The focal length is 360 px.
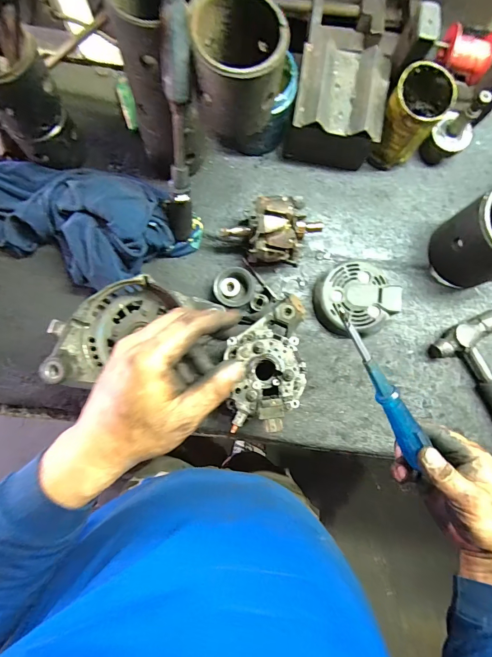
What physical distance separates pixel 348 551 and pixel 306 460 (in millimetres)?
371

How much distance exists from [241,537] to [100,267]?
37.8 cm

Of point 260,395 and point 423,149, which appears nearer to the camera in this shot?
point 260,395

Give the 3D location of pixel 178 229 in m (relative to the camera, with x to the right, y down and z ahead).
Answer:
(-0.095, -0.134, 0.515)

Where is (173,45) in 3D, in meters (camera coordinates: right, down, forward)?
(-0.064, -0.245, 0.338)

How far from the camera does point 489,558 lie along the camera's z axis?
0.317 m

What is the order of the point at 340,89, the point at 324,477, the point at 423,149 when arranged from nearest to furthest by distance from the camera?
the point at 340,89, the point at 423,149, the point at 324,477

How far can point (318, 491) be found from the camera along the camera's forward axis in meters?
1.231

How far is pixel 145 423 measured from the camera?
241 millimetres

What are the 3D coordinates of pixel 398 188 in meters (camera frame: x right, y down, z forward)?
(0.239, -0.215, 0.591)

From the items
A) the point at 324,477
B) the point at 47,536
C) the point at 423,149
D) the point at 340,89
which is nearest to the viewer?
the point at 47,536

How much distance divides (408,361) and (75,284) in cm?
50.0

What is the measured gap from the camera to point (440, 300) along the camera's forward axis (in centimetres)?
57.0

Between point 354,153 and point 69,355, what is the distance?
47.5 cm

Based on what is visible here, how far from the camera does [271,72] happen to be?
361mm

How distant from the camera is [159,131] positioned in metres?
0.471

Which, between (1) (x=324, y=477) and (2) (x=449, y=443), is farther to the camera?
(1) (x=324, y=477)

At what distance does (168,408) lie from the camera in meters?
0.248

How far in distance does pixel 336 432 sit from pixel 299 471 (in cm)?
80.5

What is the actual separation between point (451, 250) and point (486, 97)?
0.188 meters

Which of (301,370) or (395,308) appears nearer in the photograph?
(301,370)

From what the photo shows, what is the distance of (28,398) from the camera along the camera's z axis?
1.670 ft

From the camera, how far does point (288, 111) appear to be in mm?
531
